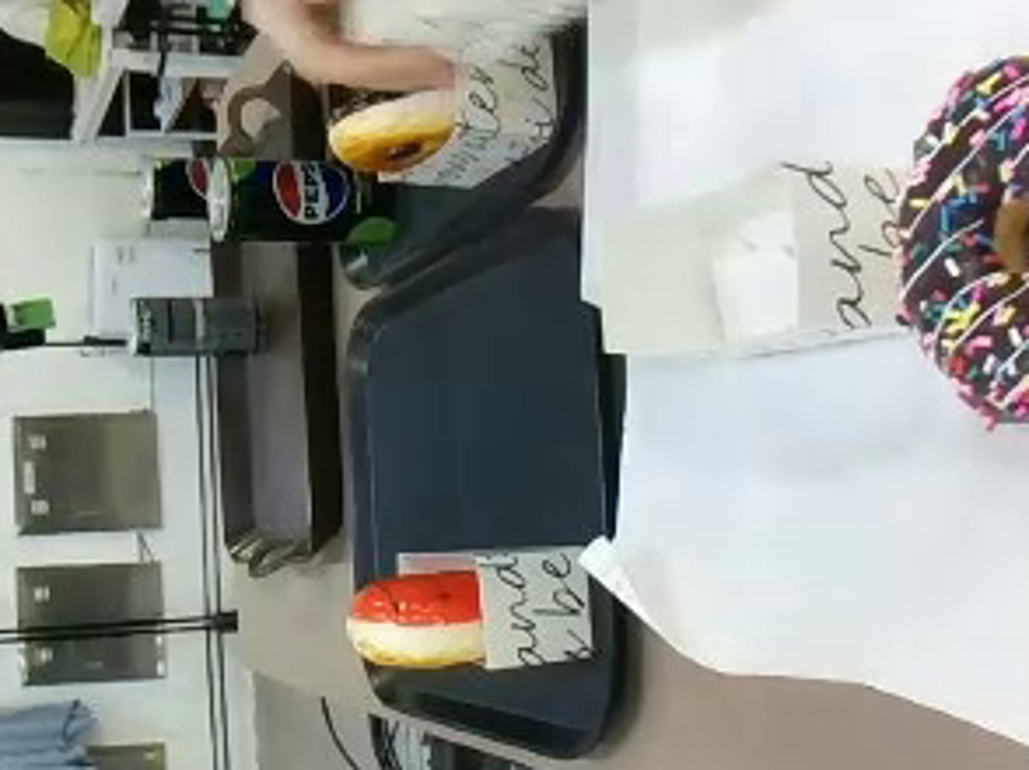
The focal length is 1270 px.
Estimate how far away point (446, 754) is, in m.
1.044
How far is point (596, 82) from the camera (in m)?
0.487
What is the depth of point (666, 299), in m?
0.431
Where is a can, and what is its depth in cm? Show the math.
Position in the image: (257, 197)
Opposite edges: (211, 203), (390, 203)
Span in pixels = 390 − 211 = 179 px
True span ≈ 11.7 cm
Depth = focal length × true span ÷ span in pixels = 1270 × 11.7 ÷ 179 = 83.0 cm
